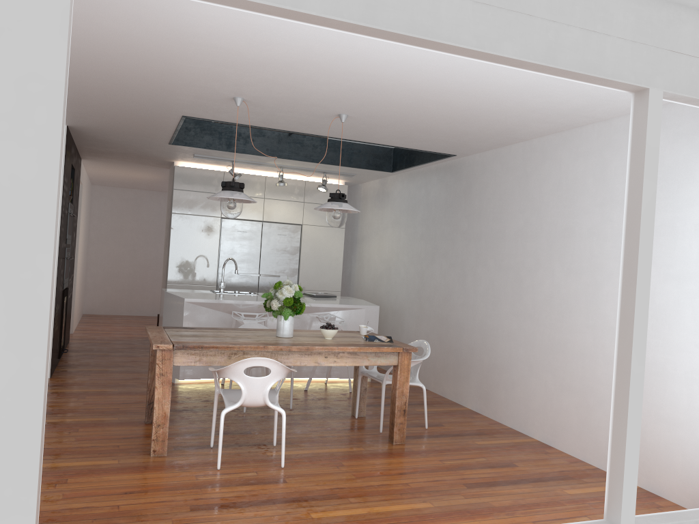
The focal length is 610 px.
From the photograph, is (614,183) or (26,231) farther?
(614,183)

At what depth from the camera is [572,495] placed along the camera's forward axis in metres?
3.72

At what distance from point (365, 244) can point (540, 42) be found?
592 centimetres

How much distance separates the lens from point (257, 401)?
3.86 m

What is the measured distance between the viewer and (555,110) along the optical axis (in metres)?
4.26

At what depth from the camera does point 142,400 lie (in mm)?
5335

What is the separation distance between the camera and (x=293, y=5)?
2339 mm

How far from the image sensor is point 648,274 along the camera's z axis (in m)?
2.89

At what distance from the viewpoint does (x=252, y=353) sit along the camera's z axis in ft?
13.6

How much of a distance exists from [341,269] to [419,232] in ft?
6.25

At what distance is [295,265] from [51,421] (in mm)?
4332

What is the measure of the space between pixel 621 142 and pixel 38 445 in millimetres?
4009

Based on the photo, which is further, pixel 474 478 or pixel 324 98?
pixel 324 98

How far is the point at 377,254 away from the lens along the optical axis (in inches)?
322

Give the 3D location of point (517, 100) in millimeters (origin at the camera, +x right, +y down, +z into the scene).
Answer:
(1137, -1091, 4090)

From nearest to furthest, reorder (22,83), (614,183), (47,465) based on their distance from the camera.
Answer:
(22,83) < (47,465) < (614,183)

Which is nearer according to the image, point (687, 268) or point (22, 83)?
point (22, 83)

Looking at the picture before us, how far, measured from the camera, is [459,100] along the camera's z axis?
4183mm

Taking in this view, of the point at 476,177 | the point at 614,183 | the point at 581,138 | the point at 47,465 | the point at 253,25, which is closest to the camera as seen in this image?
the point at 253,25

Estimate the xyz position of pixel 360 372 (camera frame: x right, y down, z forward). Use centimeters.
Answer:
(9, 94, 519)

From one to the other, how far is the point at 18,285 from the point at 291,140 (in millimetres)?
5397

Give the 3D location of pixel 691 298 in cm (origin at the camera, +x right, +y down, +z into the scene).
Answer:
(208, 22, 368)

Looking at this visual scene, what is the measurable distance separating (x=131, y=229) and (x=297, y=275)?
508 centimetres
